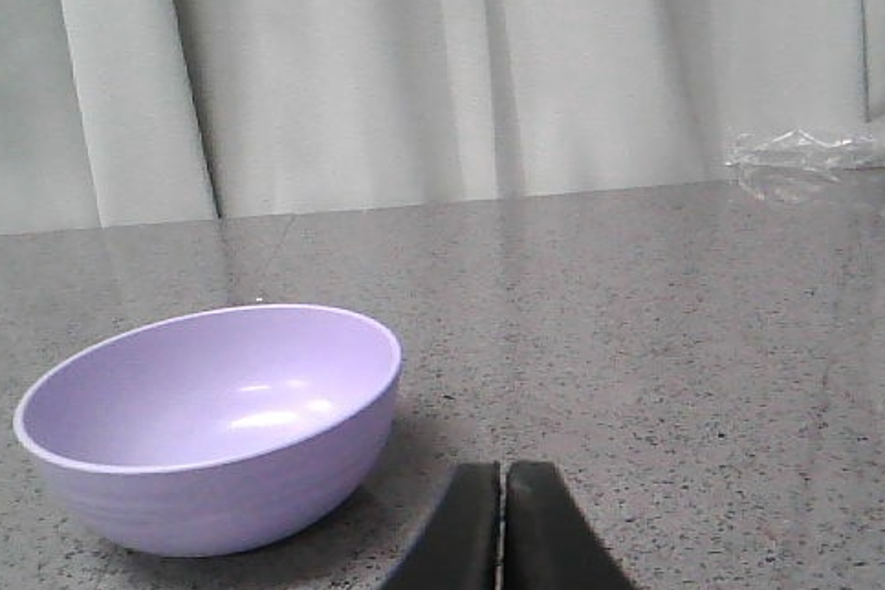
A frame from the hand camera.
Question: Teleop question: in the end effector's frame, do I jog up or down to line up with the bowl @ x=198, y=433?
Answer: You'd move down.

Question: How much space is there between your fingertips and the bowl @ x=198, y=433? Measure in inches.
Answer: 11.1 inches away.

